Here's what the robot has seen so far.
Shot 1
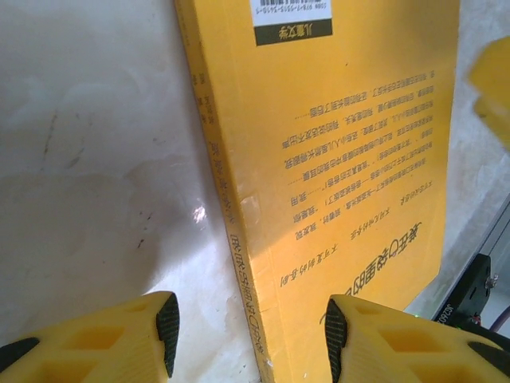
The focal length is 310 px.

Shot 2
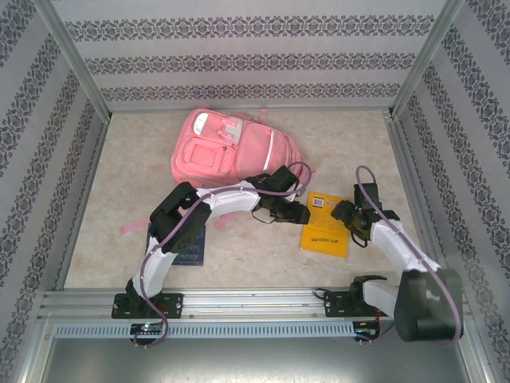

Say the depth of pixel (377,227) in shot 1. 15.4 cm
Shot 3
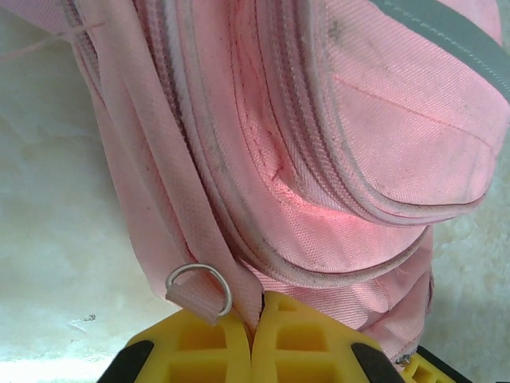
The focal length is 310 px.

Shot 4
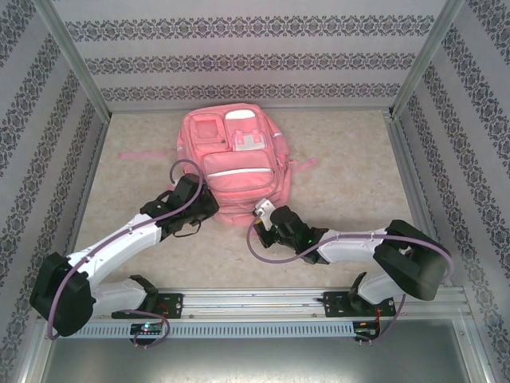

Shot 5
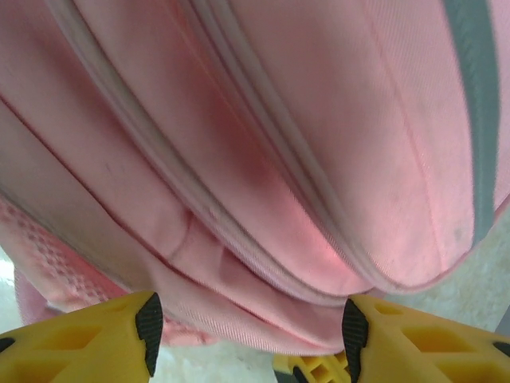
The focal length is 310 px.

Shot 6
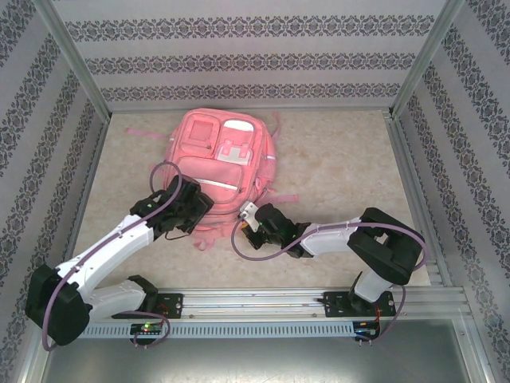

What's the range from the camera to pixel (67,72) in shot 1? 7.7 cm
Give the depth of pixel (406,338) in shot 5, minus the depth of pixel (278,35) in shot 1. -2.9 cm
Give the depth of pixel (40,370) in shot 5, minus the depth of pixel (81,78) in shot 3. -11.0 cm
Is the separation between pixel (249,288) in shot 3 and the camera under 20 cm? Yes
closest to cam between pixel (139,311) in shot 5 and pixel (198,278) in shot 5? Pixel (139,311) in shot 5
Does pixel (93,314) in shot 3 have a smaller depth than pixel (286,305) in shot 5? No
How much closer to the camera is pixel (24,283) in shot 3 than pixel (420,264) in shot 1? 3.8 cm
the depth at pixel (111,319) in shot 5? 7.3 cm
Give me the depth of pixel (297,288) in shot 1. 12.5 cm
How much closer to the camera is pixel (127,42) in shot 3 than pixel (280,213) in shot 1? 3.6 cm
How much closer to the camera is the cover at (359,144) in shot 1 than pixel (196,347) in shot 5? 9.9 cm
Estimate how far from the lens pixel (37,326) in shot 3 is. 16.0 cm
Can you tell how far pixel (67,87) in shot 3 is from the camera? 16.6 cm
